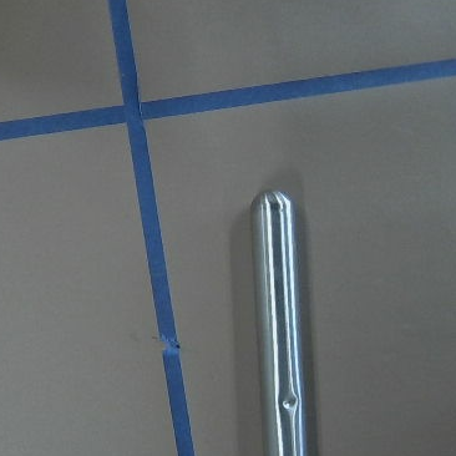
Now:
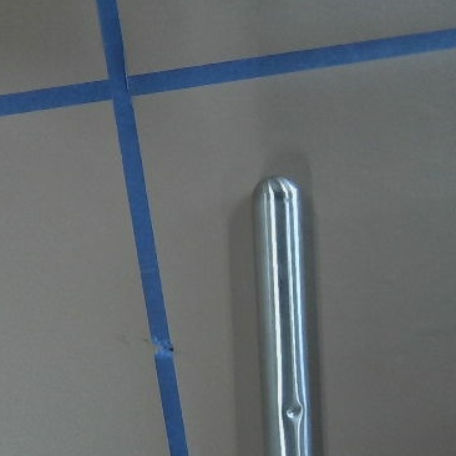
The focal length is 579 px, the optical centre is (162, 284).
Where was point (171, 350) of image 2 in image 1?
[177, 347]
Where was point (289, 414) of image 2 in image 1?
[285, 404]
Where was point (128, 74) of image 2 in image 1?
[141, 100]
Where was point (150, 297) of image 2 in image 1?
[158, 298]
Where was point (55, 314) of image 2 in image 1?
[73, 313]
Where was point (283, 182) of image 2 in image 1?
[278, 195]
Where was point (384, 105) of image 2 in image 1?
[368, 128]
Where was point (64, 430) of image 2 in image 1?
[79, 420]
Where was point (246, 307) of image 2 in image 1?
[245, 308]
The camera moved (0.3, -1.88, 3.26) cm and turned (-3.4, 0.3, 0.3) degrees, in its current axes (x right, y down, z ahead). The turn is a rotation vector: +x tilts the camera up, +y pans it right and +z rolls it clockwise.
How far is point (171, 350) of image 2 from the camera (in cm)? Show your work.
Match in image 1: (177, 347)
Lens distortion: small
Corrected for the turn = (177, 347) rotated by (3.4, -0.3, -0.3) degrees = (174, 312)
Shift in y = 312 - 350 = -38 px
Pixels from centre = 312 - 284 = 28 px
Depth = (focal length * move down - pixels from centre * move ahead) / shift = (579 * (-1.88) - 28 * 3.26) / (-38) = (-1088.52 - 91.28) / (-38) = -1179.8 / (-38) = 31.0 cm
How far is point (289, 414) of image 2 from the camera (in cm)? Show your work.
Match in image 1: (285, 404)
Lens distortion: small
Corrected for the turn = (285, 404) rotated by (3.4, -0.3, -0.3) degrees = (281, 368)
Shift in y = 368 - 414 = -46 px
Pixels from centre = 368 - 284 = 84 px
Depth = (focal length * move down - pixels from centre * move ahead) / shift = (579 * (-1.88) - 84 * 3.26) / (-46) = (-1088.52 - 273.84) / (-46) = -1362.36 / (-46) = 29.6 cm
